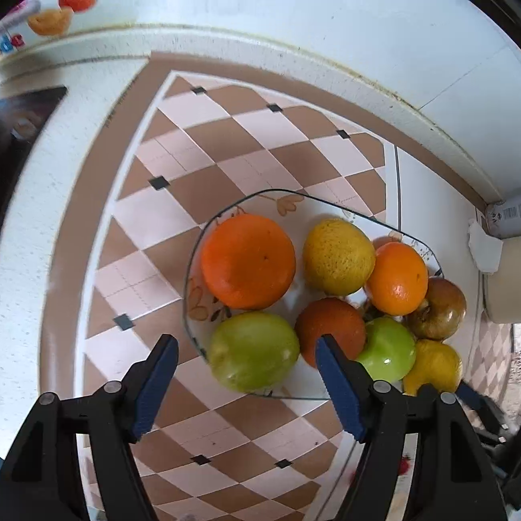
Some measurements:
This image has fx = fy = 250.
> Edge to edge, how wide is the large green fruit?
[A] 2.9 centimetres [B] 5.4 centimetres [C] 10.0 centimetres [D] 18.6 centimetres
[B]
